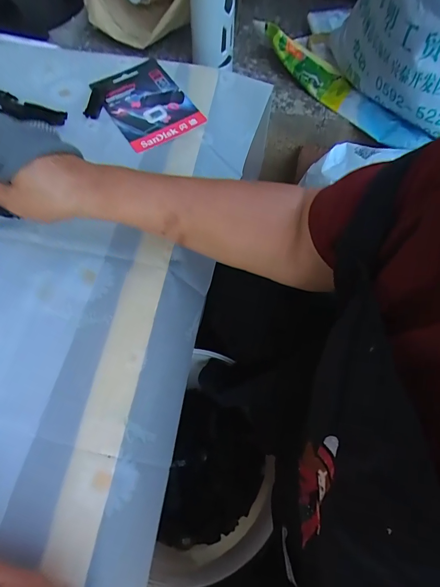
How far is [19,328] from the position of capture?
13.20 inches

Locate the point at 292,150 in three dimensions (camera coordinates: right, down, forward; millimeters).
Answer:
(134, -264, 657)

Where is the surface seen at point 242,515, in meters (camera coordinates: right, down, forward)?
(0.037, 0.368, 0.588)

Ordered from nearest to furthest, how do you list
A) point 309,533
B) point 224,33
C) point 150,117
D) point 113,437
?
point 309,533, point 113,437, point 150,117, point 224,33

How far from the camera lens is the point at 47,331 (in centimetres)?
33.2

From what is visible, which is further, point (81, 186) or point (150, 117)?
point (150, 117)

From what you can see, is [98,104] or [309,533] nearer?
[309,533]

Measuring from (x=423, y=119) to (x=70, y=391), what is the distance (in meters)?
0.58

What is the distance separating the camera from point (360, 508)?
201 millimetres

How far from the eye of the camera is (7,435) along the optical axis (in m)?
0.30

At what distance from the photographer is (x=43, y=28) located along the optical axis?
672 mm

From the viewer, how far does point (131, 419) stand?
308 millimetres

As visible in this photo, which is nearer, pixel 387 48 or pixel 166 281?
pixel 166 281

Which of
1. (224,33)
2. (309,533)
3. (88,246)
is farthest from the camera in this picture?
(224,33)

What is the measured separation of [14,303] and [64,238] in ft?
0.27

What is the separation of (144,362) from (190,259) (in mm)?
123

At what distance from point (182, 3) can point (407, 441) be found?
0.66 metres

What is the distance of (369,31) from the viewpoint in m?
0.51

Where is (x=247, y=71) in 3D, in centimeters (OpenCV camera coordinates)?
(5.0, -40.4, 64.7)

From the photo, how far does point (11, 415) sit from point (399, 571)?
29.8 cm

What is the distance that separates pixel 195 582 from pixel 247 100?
61.6cm

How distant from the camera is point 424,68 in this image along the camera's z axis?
45.9cm

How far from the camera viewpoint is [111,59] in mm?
499
